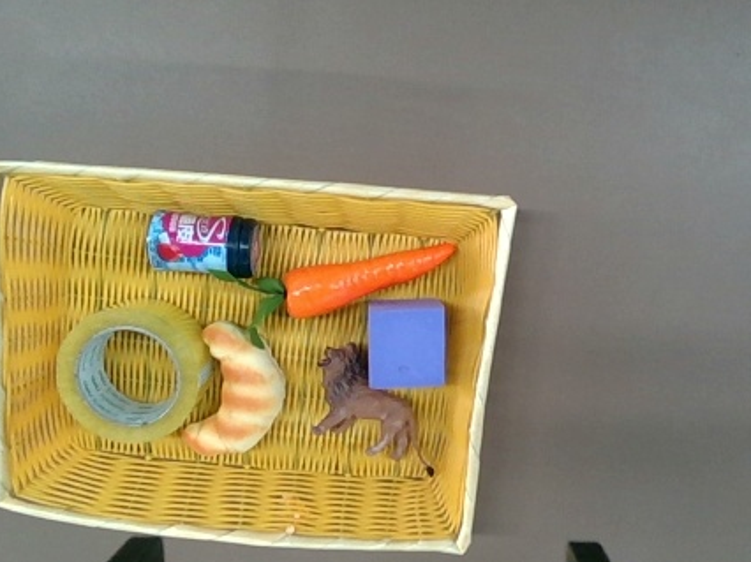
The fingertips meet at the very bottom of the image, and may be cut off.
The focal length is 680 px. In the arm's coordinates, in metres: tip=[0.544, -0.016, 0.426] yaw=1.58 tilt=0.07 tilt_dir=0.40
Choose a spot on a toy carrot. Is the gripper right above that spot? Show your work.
Toy carrot: pixel (312, 289)
Going straight down, the gripper lands at: (385, 292)
Offset right in the image ~ -0.058 m
Offset up in the image ~ 0.008 m
Image right, in the arm's axes = (cos(yaw), sin(yaw)) = (cos(1.58), sin(1.58)) = (-0.009, 1.000)
Image up, in the arm's axes = (-sin(yaw), cos(yaw)) = (-1.000, -0.009)
Move = offset right * image right + offset up * image up = -0.058 * (-0.009, 1.000) + 0.008 * (-1.000, -0.009) = (-0.007, -0.058) m
Goal = tip + move = (0.544, -0.016) + (-0.007, -0.058) = (0.537, -0.074) m
Distance to move = sqrt((-0.007)**2 + (-0.058)**2) = 0.058 m
Lined up (within 0.02 m)? 0.058 >= 0.02, so no
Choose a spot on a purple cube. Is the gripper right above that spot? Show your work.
Purple cube: pixel (406, 328)
Going straight down, the gripper lands at: (385, 292)
Offset right in the image ~ 0.016 m
Offset up in the image ~ -0.021 m
Image right, in the arm's axes = (cos(yaw), sin(yaw)) = (cos(1.58), sin(1.58)) = (-0.009, 1.000)
Image up, in the arm's axes = (-sin(yaw), cos(yaw)) = (-1.000, -0.009)
Move = offset right * image right + offset up * image up = 0.016 * (-0.009, 1.000) + (-0.021) * (-1.000, -0.009) = (0.021, 0.016) m
Goal = tip + move = (0.544, -0.016) + (0.021, 0.016) = (0.565, 0.000) m
Distance to move = sqrt(0.021**2 + 0.016**2) = 0.026 m
Lined up (within 0.02 m)? 0.026 >= 0.02, so no
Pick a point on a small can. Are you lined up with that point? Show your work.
Small can: pixel (184, 240)
Going straight down, the gripper lands at: (385, 292)
Offset right in the image ~ -0.153 m
Offset up in the image ~ 0.049 m
Image right, in the arm's axes = (cos(yaw), sin(yaw)) = (cos(1.58), sin(1.58)) = (-0.009, 1.000)
Image up, in the arm's axes = (-sin(yaw), cos(yaw)) = (-1.000, -0.009)
Move = offset right * image right + offset up * image up = -0.153 * (-0.009, 1.000) + 0.049 * (-1.000, -0.009) = (-0.048, -0.153) m
Goal = tip + move = (0.544, -0.016) + (-0.048, -0.153) = (0.496, -0.169) m
Distance to move = sqrt((-0.048)**2 + (-0.153)**2) = 0.160 m
Lined up (within 0.02 m)? 0.160 >= 0.02, so no
